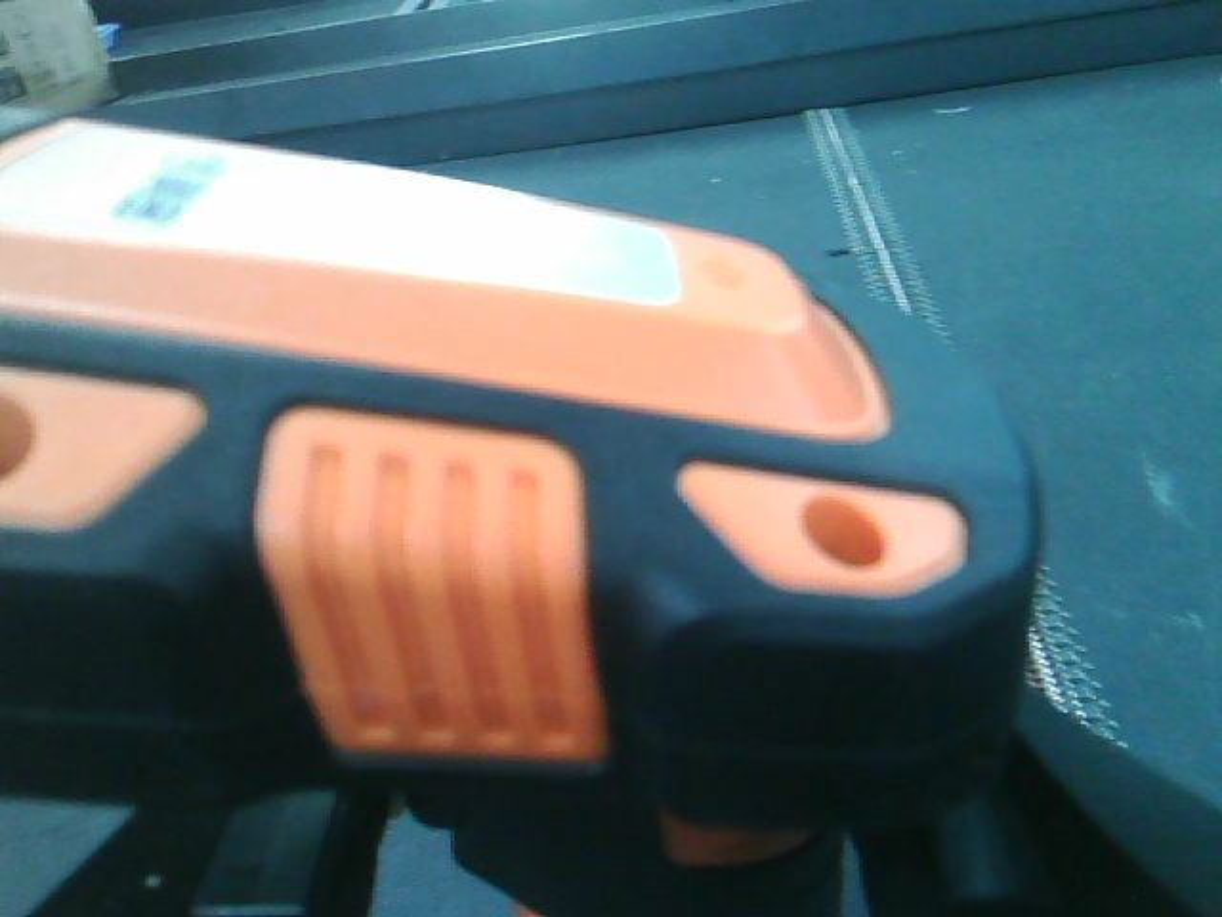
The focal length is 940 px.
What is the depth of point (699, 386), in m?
0.07
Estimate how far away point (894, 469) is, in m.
0.07
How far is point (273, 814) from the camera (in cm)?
8.5
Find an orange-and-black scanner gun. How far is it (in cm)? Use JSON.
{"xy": [489, 505], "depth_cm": 5.8}
